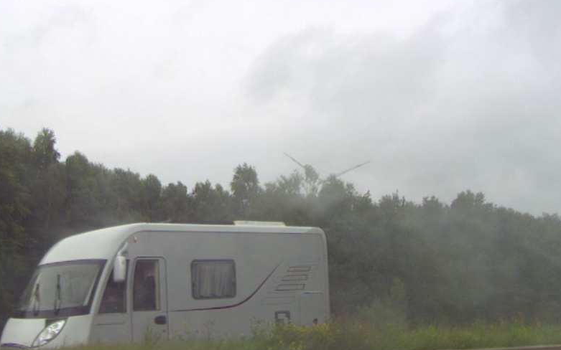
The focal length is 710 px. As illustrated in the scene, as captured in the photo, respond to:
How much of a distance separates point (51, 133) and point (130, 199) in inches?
458

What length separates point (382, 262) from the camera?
14369 mm

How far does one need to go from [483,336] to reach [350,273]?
505 cm

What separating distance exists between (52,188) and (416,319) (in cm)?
6157

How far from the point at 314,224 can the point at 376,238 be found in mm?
1442

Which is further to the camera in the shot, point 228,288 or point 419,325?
point 228,288

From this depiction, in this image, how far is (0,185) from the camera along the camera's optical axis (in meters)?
55.7

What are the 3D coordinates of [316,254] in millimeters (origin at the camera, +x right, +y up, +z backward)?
(613, -1359, -12909)

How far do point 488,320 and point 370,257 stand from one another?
398 cm

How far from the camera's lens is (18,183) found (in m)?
55.6

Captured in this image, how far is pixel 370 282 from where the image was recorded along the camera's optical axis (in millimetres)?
14160

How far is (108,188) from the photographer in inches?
3053

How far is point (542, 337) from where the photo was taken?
9418mm

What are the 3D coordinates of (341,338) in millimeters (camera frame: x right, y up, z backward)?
(579, -1518, -6952)

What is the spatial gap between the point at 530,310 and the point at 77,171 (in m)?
63.3

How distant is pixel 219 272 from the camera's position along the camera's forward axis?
11254 millimetres

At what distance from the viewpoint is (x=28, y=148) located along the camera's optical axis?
6962cm

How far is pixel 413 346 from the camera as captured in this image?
7422 mm

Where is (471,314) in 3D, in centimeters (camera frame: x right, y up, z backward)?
(265, -193, -1064)
